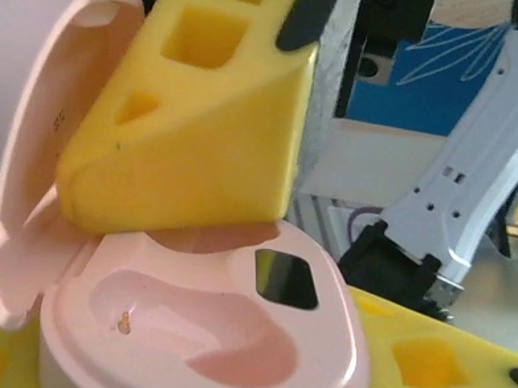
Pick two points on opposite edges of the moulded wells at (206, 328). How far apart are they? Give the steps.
True size ≈ 2.6 cm
Edges: (99, 282), (296, 367)
Apparent size = √((296 - 99)² + (367 - 282)²) = 215 px
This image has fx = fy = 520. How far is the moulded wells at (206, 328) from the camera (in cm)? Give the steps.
Distance = focal length · true size / apparent size = 520 · 2.6 / 215 = 6.3 cm
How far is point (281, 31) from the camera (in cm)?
7.1
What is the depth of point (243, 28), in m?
0.07
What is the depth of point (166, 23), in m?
0.08
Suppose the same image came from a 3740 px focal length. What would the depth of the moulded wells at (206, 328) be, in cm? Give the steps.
Distance = focal length · true size / apparent size = 3740 · 2.6 / 215 = 45.2 cm
